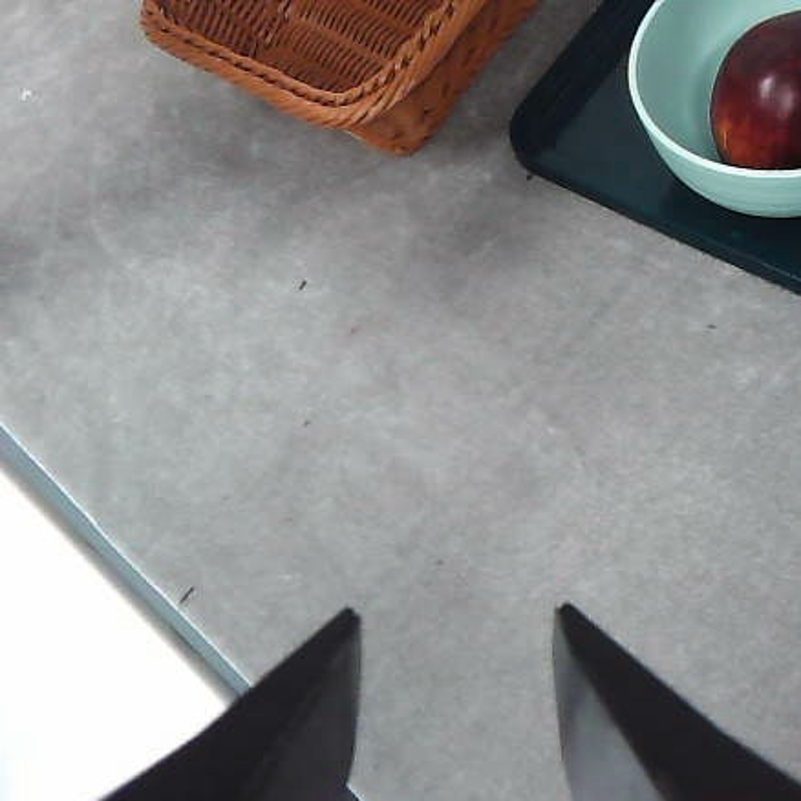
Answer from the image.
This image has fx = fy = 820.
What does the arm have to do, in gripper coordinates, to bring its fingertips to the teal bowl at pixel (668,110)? 8.6 cm to the right, then 7.4 cm up, then 25.4 cm forward
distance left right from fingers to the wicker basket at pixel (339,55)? 6.3 cm to the left
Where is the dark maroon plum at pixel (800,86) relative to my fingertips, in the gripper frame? 12.1 cm to the right, then 8.1 cm up, then 21.1 cm forward
